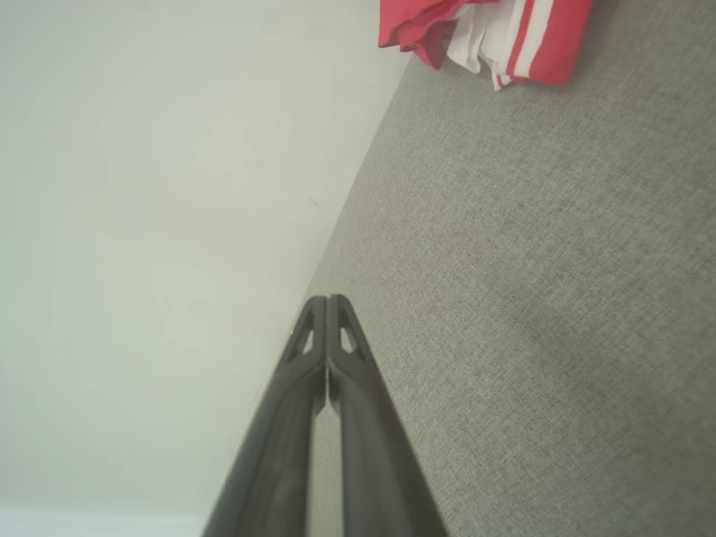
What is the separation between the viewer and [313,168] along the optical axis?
570mm

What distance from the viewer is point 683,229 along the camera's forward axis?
0.411ft

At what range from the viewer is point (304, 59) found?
0.504 meters

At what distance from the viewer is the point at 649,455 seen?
0.114 metres

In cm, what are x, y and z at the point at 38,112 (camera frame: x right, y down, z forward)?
(-43.2, -21.2, 47.8)

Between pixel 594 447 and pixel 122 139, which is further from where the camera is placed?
pixel 122 139

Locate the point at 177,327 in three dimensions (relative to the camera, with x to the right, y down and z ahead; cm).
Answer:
(-33.8, 11.0, 66.0)

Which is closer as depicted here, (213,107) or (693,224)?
(693,224)

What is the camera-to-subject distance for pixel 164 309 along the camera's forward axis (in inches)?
25.23

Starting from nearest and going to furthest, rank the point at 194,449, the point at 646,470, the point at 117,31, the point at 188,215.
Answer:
the point at 646,470, the point at 117,31, the point at 188,215, the point at 194,449

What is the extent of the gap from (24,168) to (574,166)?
0.664 m

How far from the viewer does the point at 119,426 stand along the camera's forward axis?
0.751 metres

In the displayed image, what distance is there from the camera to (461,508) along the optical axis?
17.1 cm

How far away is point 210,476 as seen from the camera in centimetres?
87.3

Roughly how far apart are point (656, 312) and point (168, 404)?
0.846 metres

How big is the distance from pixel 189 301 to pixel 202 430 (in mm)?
352

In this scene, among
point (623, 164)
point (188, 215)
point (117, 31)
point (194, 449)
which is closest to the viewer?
point (623, 164)

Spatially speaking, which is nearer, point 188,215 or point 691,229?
point 691,229

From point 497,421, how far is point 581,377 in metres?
0.045

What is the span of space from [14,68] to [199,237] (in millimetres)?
311

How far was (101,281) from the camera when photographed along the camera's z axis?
0.597 metres

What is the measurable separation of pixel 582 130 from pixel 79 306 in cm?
72.3

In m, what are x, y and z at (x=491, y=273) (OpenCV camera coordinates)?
(0.072, 0.003, 0.201)
